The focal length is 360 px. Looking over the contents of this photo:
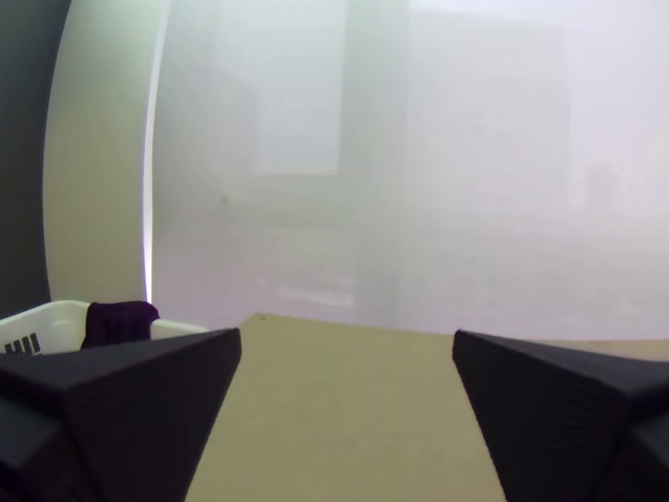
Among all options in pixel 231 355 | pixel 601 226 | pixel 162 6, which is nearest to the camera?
pixel 231 355

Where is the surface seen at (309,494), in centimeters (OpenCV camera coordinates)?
(-1.8, 15.9, 19.8)

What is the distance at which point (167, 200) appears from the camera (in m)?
0.761

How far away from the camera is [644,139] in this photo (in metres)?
0.500

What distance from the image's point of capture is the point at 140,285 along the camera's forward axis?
829mm

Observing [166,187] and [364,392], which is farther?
[166,187]

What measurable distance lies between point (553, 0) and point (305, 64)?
528mm

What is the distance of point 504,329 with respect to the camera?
64.3cm

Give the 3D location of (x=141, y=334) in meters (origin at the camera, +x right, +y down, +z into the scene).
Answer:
(-0.300, 0.129, 0.495)

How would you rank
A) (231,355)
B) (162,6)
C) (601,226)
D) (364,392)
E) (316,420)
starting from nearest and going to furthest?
1. (231,355)
2. (316,420)
3. (364,392)
4. (601,226)
5. (162,6)

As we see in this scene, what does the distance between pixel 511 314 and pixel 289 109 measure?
0.585m

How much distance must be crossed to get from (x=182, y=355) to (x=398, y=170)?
1.981 feet

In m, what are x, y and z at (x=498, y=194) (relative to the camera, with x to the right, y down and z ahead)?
(0.295, -0.101, 0.601)

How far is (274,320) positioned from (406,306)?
0.985ft

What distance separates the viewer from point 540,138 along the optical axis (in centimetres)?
56.1

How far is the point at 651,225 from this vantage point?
1.730ft

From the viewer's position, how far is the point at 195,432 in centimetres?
7.7

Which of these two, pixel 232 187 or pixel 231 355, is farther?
pixel 232 187

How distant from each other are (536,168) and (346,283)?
0.422 metres

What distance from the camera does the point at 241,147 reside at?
69.4cm

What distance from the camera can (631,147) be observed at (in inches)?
20.16

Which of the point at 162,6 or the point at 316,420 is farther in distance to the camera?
the point at 162,6

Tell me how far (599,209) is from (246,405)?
0.675m
